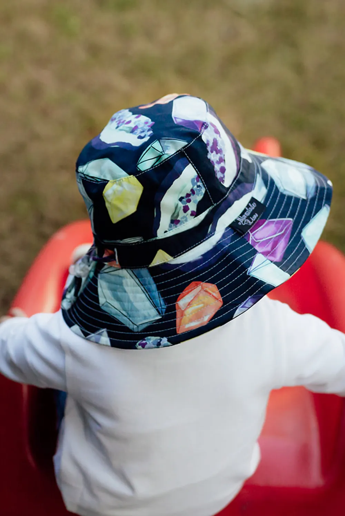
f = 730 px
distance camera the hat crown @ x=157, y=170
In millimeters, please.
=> It's roughly 678 mm from the lens.
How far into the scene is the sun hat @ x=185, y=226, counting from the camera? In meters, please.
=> I'd say 0.706 m.
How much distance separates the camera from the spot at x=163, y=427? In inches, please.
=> I'd estimate 29.4 in.
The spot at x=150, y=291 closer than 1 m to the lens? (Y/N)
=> Y
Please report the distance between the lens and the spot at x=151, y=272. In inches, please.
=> Maybe 28.6 in.
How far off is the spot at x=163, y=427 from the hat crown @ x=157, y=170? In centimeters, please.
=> ~26.3 cm
